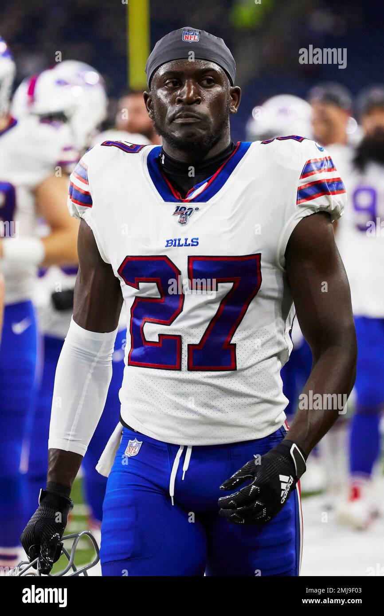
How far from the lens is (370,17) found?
70.7 feet

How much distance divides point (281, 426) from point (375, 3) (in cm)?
1874

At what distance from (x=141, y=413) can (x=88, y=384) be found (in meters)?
0.33

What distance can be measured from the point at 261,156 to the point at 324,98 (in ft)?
20.0

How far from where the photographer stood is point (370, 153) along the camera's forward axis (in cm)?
810

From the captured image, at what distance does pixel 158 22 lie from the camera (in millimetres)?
21375

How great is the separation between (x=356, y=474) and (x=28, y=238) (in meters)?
2.14

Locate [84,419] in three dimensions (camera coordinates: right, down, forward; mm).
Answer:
(-211, 219, 3449)

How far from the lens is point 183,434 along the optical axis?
3066 millimetres

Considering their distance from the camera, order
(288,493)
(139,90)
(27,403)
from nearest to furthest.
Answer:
(288,493) → (27,403) → (139,90)

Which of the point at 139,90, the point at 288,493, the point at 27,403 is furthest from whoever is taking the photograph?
the point at 139,90

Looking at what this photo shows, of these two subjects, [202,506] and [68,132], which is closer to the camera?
[202,506]

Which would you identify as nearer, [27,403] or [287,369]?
[27,403]

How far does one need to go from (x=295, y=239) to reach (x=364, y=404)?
4.58m

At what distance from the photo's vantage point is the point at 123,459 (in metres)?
3.18

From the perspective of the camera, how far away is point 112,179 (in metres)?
3.25

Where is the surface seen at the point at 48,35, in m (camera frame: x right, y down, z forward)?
(-1.74, -3.30, 21.22)

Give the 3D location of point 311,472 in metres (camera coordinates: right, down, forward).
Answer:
(0.62, 0.86, 9.12)

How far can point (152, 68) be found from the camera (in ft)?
11.1

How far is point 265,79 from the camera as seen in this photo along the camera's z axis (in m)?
21.2

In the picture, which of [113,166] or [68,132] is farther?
[68,132]

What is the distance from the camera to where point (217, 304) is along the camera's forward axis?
3.05 m

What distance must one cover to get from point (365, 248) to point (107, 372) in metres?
4.85
